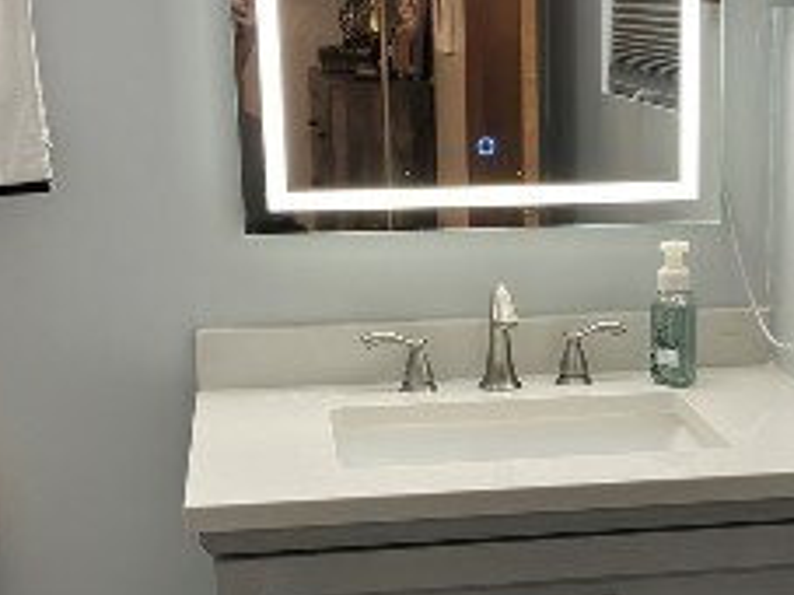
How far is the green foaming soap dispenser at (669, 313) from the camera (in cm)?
246.5
